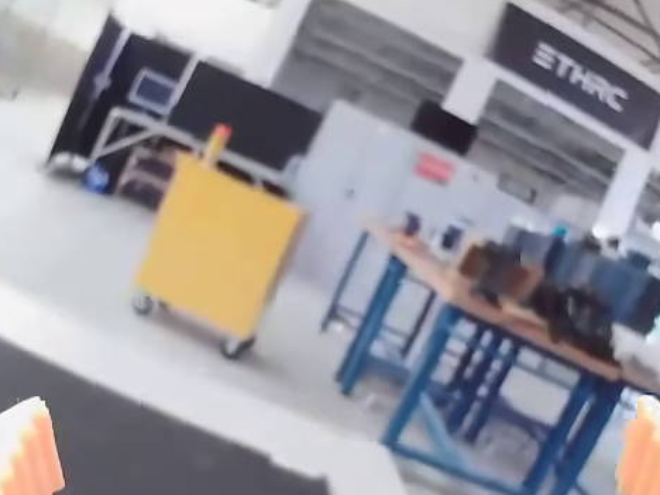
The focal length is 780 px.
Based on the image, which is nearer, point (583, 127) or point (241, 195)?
point (241, 195)

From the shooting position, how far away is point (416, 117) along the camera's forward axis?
276.22 inches

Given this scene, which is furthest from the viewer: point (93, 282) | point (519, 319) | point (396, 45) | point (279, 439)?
point (396, 45)

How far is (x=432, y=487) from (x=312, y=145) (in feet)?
14.017

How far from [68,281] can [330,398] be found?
149.7 centimetres

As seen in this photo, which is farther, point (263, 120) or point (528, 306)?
point (263, 120)

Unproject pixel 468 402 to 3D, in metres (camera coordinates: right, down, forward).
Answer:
(0.818, 0.907, 4.456)

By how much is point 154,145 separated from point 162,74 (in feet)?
2.405

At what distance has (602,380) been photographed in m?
3.058

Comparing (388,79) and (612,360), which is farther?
(388,79)

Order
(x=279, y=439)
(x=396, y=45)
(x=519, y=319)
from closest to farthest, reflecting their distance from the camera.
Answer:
(x=279, y=439), (x=519, y=319), (x=396, y=45)

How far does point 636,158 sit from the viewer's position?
23.046 ft

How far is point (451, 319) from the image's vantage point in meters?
2.886

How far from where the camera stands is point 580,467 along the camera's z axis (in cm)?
308.1

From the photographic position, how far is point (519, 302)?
10.017 feet

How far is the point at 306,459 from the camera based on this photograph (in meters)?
0.988

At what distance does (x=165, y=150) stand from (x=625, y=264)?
14.525 feet

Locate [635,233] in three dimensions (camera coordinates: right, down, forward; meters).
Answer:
(2.973, -0.175, 7.073)

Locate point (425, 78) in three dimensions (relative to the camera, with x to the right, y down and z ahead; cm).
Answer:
(87.4, -157.4, 699.1)

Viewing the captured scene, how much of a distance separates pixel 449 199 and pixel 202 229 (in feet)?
12.624

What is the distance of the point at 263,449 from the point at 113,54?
256.24 inches

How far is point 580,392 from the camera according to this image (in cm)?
309.7

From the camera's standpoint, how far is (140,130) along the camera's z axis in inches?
264.99
